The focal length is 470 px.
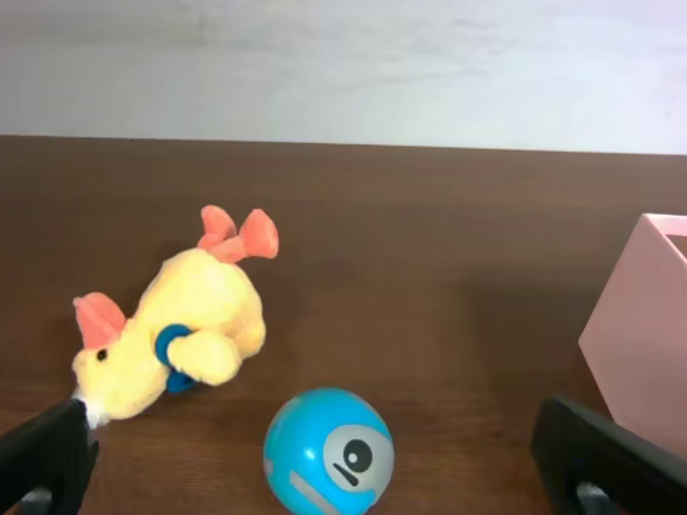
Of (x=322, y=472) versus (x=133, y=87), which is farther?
(x=133, y=87)

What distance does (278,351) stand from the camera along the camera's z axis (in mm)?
304

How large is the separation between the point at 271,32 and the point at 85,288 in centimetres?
35.5

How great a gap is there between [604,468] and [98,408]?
234 mm

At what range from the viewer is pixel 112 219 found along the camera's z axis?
427 millimetres

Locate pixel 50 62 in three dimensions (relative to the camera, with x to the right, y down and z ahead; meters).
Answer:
(-0.357, -0.238, 0.543)

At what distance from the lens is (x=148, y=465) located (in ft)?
0.766

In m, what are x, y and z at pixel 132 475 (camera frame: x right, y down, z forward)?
(-0.107, 0.111, 0.229)

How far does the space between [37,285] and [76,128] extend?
0.329 meters

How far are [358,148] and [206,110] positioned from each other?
0.646 feet

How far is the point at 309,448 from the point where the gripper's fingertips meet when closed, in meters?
0.103

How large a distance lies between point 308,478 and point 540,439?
0.376ft

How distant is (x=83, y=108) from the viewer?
1.880ft

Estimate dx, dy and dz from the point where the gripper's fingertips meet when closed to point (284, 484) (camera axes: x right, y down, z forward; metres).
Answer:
(-0.018, 0.059, 0.093)

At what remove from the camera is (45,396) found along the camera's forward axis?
262mm

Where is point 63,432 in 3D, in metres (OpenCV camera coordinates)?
(-0.052, 0.032, 0.082)

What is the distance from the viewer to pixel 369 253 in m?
0.400

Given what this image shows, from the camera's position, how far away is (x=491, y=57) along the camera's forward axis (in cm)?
54.5

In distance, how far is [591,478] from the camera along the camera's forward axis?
0.261ft

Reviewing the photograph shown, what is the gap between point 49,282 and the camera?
13.69 inches

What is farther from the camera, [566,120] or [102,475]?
[566,120]

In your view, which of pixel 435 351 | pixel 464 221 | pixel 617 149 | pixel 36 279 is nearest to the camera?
pixel 435 351

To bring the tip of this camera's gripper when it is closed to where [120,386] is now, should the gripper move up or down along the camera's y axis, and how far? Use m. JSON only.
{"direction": "down", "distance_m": 0.033}

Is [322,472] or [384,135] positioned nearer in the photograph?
[322,472]

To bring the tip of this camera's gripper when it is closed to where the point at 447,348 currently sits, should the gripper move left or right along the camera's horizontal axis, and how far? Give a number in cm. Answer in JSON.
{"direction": "right", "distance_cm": 7.5}

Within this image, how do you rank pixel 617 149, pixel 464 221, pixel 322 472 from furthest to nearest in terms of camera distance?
pixel 617 149, pixel 464 221, pixel 322 472

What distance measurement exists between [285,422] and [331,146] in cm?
44.6
